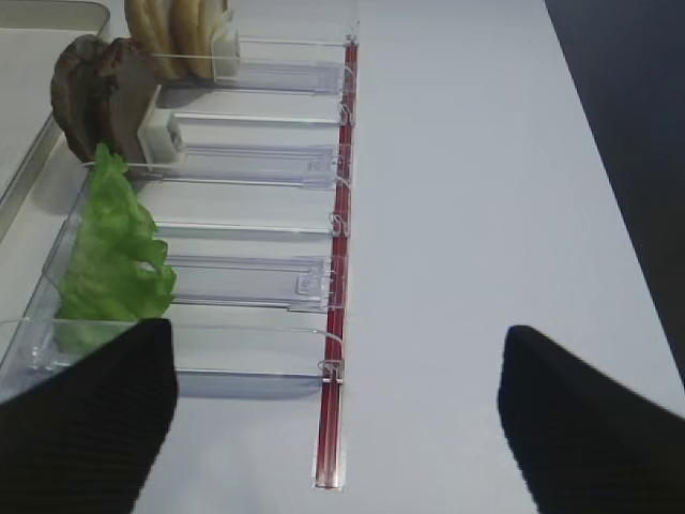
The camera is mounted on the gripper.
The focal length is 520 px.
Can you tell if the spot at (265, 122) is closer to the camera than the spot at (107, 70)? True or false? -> false
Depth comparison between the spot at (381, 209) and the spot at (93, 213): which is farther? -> My answer is the spot at (381, 209).
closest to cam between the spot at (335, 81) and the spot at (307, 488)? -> The spot at (307, 488) is nearer.
